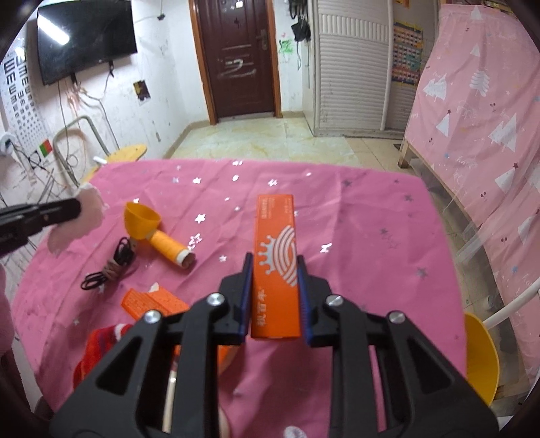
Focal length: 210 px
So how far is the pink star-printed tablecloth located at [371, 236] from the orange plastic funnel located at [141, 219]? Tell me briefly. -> About 213 millimeters, straight-line.
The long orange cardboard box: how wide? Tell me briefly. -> It measures about 22 millimeters.
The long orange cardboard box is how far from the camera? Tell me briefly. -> Looks like 105 millimeters.
